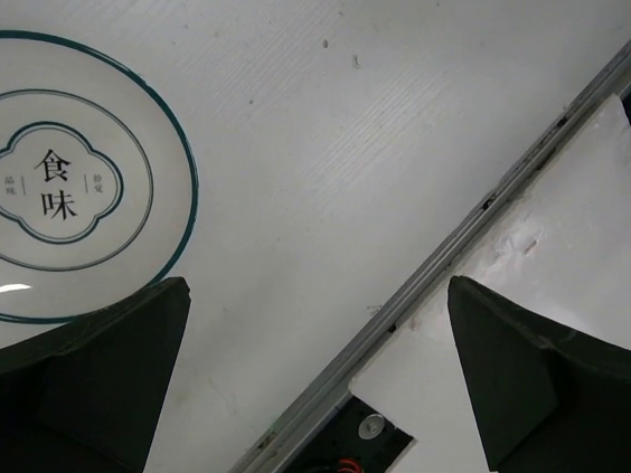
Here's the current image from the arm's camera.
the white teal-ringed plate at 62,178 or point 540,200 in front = The white teal-ringed plate at 62,178.
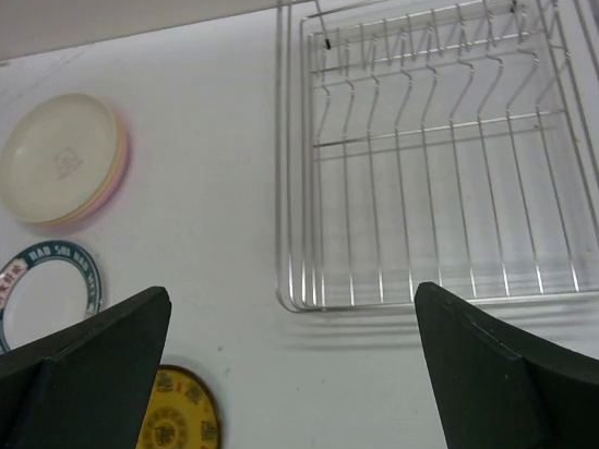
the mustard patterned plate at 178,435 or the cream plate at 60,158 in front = The mustard patterned plate.
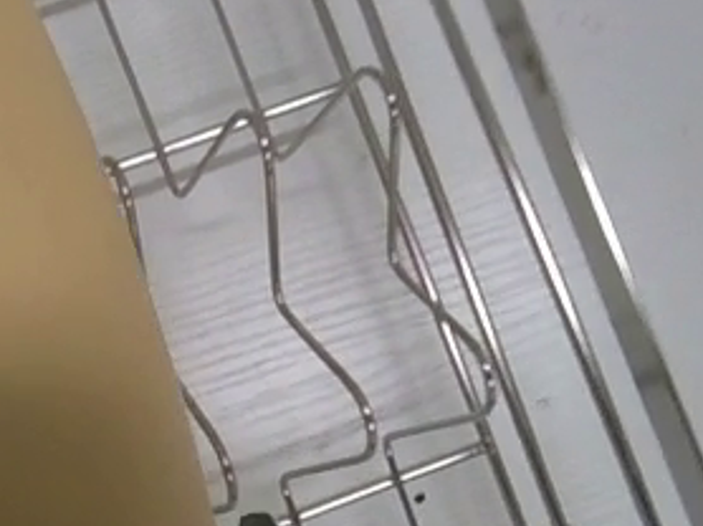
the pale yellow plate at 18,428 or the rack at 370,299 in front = The pale yellow plate.
